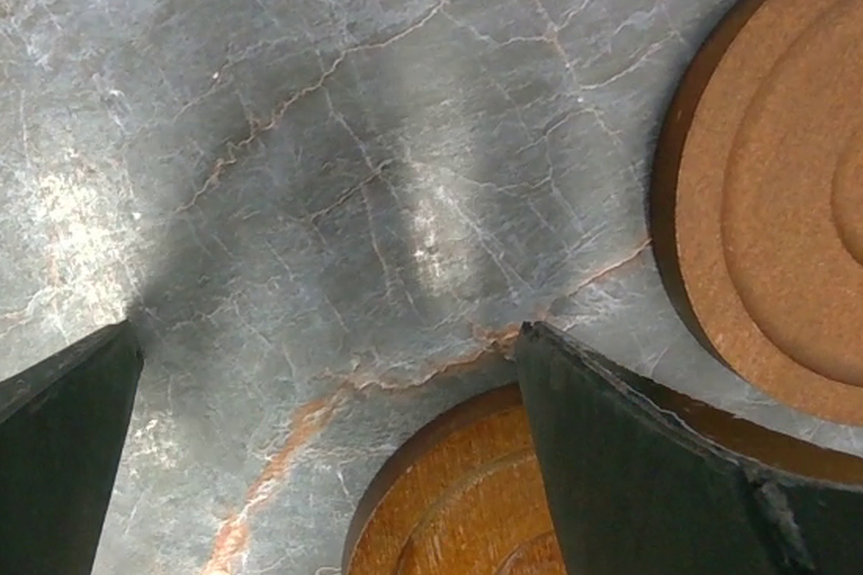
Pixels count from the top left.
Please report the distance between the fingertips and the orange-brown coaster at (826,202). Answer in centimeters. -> Approx. 10.9 cm
